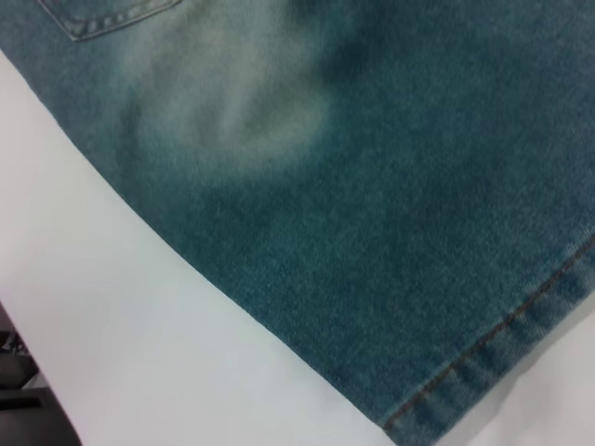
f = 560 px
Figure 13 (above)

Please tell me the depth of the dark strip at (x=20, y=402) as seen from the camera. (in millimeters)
644 mm.

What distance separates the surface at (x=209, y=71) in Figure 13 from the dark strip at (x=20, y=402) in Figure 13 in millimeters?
522 mm.

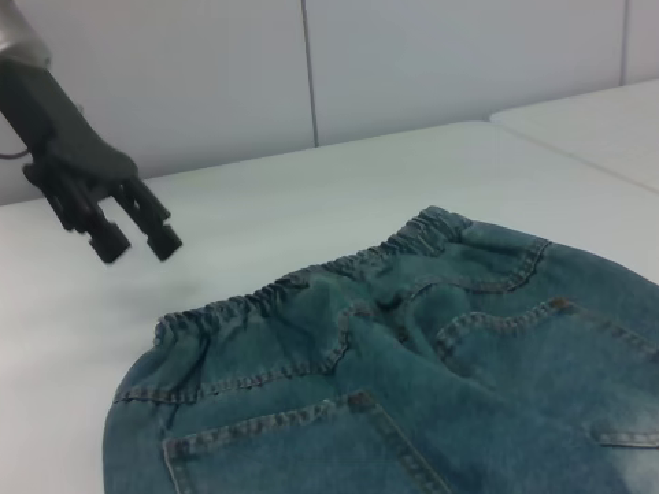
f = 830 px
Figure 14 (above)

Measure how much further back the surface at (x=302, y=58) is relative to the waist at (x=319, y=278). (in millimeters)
309 mm.

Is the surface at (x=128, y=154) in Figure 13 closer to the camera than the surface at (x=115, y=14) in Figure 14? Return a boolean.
True

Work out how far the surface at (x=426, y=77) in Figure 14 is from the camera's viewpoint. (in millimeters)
948 mm.

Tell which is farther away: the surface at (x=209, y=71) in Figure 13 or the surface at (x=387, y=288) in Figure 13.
The surface at (x=209, y=71) in Figure 13.

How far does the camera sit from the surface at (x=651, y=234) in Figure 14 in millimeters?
645 mm.

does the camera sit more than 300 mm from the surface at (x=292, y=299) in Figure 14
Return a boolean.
True

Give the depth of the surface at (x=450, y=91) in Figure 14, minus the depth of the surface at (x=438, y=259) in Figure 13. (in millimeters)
726 mm.

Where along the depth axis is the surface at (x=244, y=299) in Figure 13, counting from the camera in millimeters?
263 mm.

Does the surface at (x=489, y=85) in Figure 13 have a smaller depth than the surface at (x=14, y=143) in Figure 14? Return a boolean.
True

